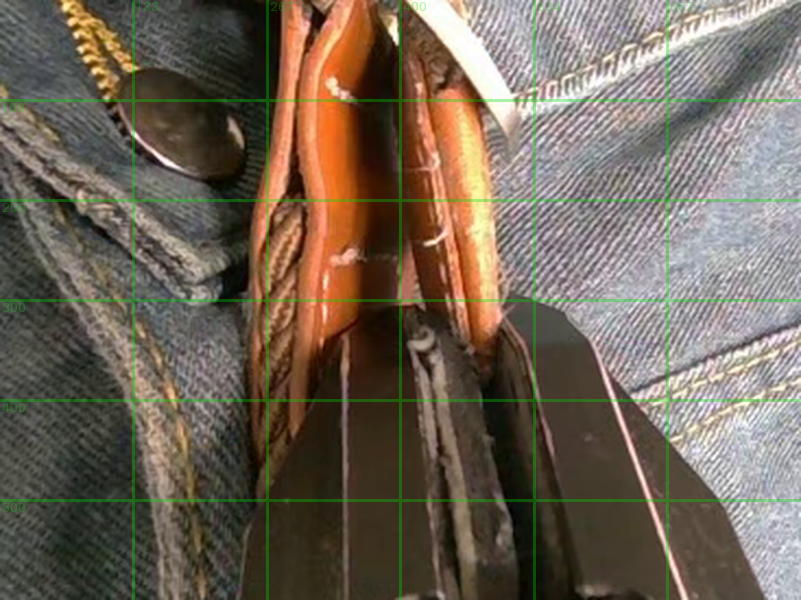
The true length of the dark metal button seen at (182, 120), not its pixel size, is 0.6 inches.
